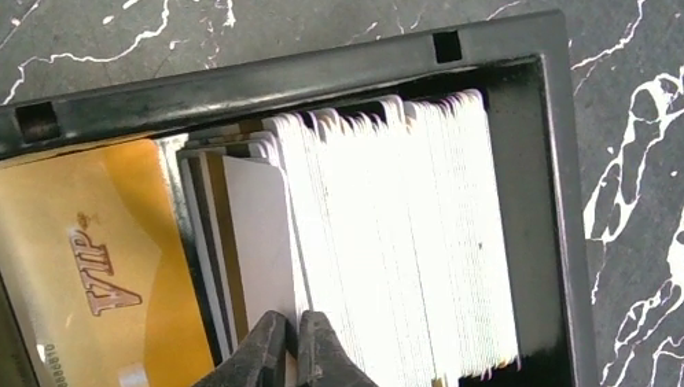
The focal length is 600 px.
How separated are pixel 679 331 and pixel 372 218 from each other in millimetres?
212

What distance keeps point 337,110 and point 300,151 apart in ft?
0.06

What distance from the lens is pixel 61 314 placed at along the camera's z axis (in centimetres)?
16.7

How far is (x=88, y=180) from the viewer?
169 millimetres

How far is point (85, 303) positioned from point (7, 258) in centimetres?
2.5

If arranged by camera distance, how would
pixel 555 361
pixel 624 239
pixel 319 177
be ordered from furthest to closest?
pixel 624 239 > pixel 555 361 > pixel 319 177

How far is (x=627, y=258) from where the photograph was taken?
0.886 ft

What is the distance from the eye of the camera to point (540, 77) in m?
0.16

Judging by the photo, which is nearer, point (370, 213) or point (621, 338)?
point (370, 213)

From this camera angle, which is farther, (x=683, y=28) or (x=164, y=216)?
(x=683, y=28)

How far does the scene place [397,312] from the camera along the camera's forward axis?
159 mm

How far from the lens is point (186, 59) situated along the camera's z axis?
0.20 metres

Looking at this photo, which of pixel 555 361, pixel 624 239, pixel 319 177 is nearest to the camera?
pixel 319 177

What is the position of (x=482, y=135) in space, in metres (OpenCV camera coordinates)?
(0.039, -0.016, 0.170)

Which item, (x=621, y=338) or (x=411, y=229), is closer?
(x=411, y=229)

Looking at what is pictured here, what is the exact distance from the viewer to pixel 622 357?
0.902 ft

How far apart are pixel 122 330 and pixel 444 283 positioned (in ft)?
0.32

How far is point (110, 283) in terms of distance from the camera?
17.3 cm

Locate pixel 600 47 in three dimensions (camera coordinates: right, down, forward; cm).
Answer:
(10.6, -6.0, 25.4)

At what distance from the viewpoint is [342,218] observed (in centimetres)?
15.1

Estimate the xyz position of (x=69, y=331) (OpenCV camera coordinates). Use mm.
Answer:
(-80, 40, 168)

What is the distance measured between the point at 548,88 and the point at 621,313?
0.519 ft
